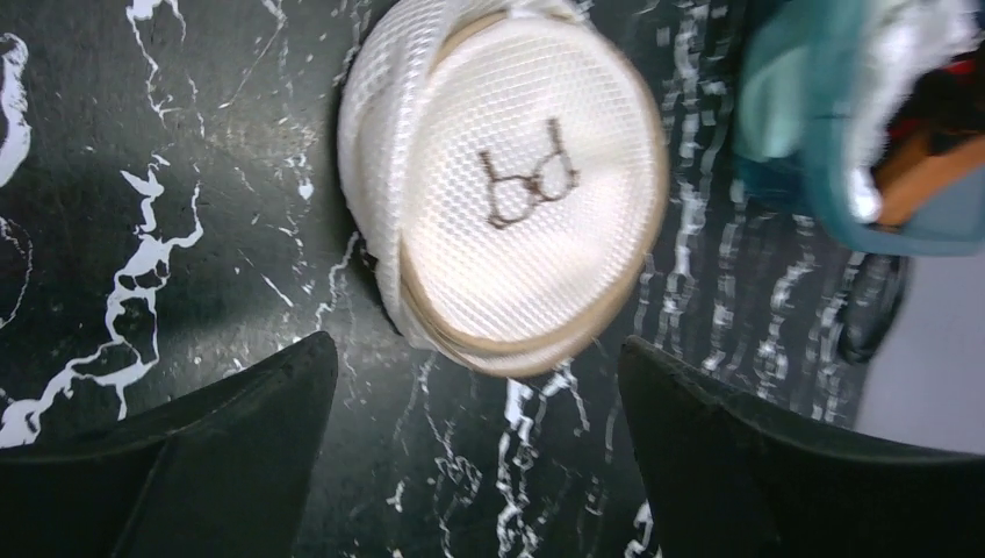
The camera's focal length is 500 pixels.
Query: The laundry bag seen at (504, 150) is how far from the camera?
A. 0.48 metres
B. 0.23 metres
Result: B. 0.23 metres
Query: On which side, left or right, of the fingers is the laundry bag seen at (504, 150)?
A. right
B. left
Result: A. right
